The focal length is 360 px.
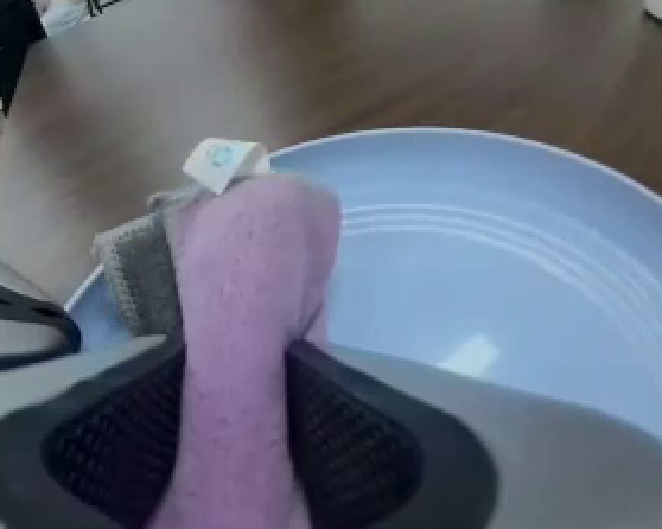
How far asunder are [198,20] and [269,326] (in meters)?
0.523

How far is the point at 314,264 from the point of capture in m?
0.120

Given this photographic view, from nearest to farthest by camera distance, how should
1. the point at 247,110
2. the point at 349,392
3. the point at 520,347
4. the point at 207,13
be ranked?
the point at 349,392 < the point at 520,347 < the point at 247,110 < the point at 207,13

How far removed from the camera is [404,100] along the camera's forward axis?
0.242 metres

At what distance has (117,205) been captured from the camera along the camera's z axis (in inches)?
7.75

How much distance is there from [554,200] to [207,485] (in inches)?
6.58

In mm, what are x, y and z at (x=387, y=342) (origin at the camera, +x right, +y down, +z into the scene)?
(22, 30, 145)

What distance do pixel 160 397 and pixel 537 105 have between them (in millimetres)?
271

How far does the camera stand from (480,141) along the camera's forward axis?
0.161m

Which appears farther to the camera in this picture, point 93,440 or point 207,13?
point 207,13

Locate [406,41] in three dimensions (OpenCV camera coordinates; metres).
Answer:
(0.082, -0.202, 0.303)

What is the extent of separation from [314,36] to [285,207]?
30.6 centimetres

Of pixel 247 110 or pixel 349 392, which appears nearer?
pixel 349 392

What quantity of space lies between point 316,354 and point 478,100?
0.715 ft

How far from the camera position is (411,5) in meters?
0.363

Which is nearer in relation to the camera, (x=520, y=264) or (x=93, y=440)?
(x=93, y=440)

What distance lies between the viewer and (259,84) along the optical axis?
0.276 meters

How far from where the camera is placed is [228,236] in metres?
0.105

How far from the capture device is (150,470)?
0.297 ft

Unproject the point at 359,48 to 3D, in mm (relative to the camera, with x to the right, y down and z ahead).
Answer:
(36, -196, 301)

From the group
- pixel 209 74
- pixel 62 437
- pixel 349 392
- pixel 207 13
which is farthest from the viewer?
pixel 207 13

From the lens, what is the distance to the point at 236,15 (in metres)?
0.411
